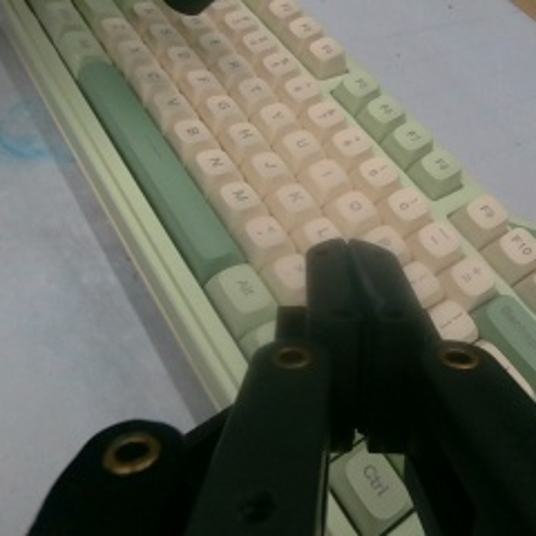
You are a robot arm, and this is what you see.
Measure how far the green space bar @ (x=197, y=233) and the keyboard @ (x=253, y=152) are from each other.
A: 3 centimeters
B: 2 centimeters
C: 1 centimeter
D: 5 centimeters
D
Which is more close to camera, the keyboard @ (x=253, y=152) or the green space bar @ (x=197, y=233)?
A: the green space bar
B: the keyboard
A
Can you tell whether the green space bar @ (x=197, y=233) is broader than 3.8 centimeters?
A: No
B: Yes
A
